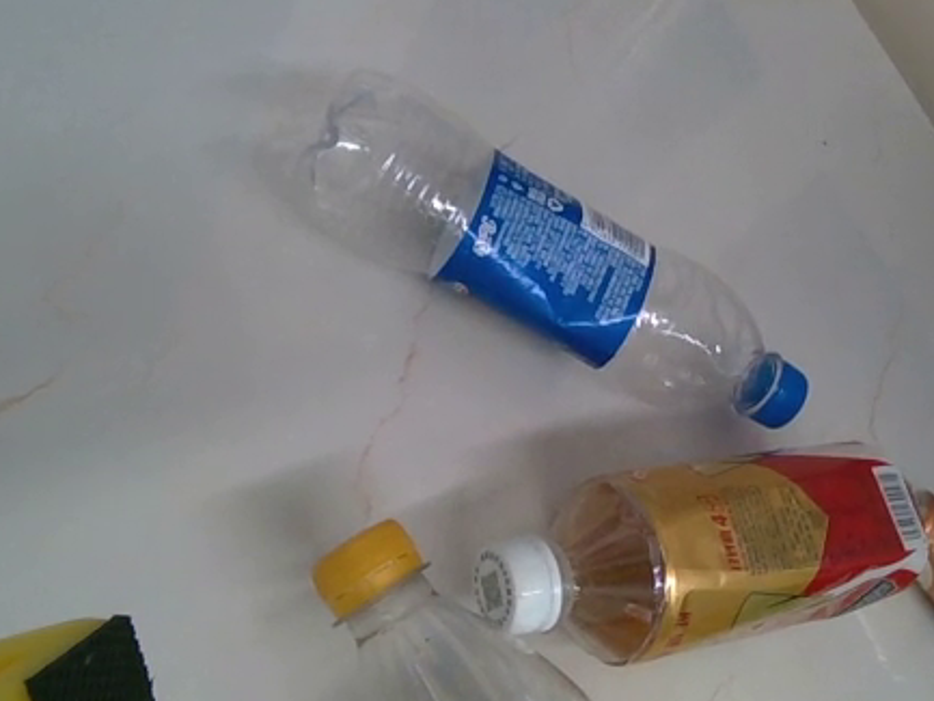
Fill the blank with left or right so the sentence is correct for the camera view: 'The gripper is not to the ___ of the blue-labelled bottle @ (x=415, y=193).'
left
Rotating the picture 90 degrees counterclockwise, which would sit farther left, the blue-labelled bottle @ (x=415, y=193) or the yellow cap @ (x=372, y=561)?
the blue-labelled bottle
